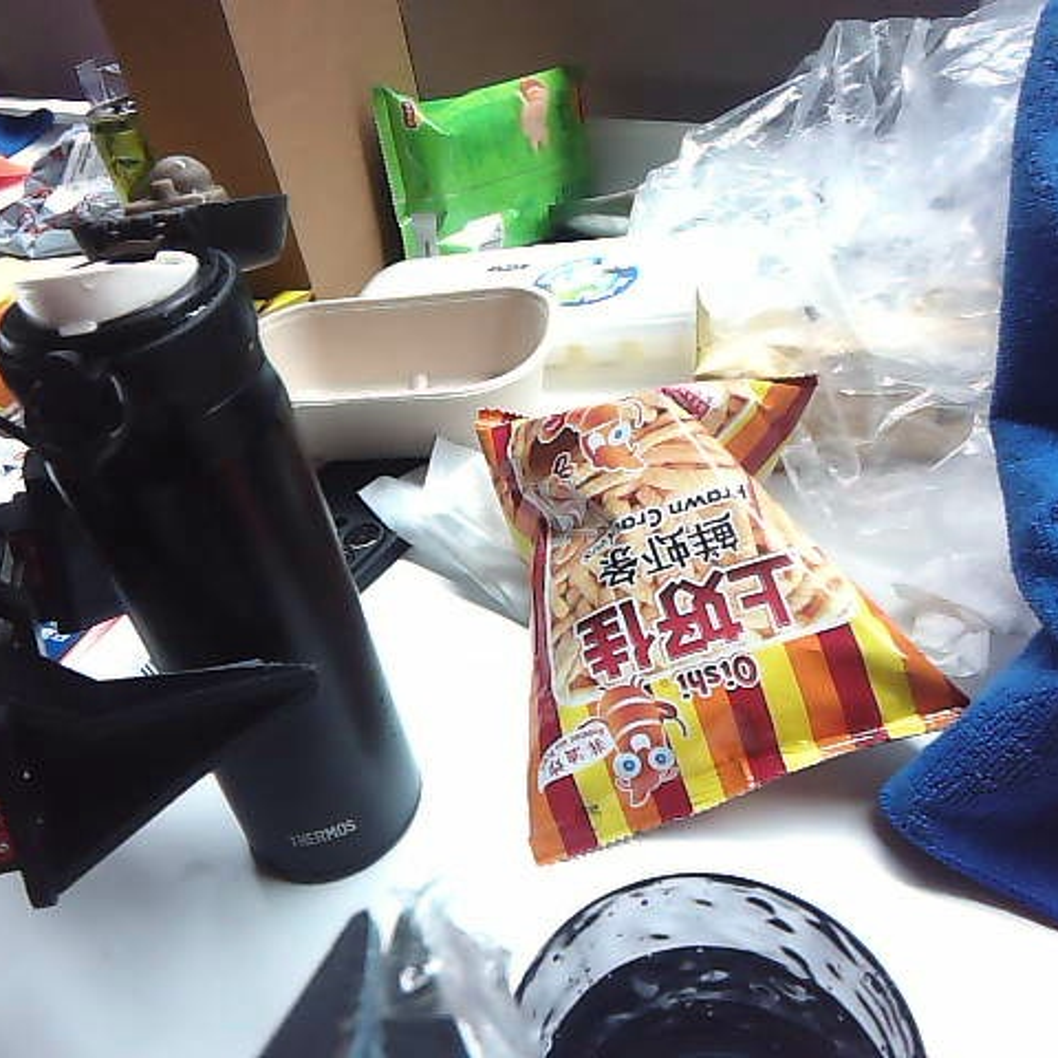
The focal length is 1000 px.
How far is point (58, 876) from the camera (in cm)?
24.7
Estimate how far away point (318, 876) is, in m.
0.336
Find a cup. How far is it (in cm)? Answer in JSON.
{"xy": [679, 964], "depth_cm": 22.2}
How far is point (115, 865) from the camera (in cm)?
36.2
